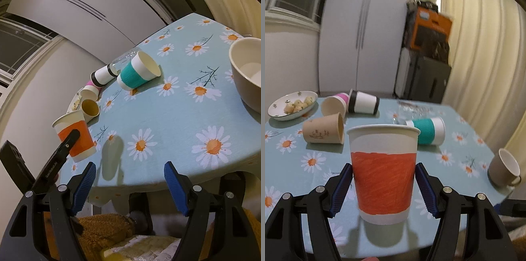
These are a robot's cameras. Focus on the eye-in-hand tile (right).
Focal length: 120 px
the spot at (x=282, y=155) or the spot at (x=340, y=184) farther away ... The spot at (x=282, y=155)
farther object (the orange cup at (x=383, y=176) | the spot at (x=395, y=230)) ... The spot at (x=395, y=230)
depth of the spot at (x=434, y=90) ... 118.4 cm
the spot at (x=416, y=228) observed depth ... 14.7 cm
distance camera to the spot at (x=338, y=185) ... 7.7 cm
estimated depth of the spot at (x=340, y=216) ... 13.9 cm
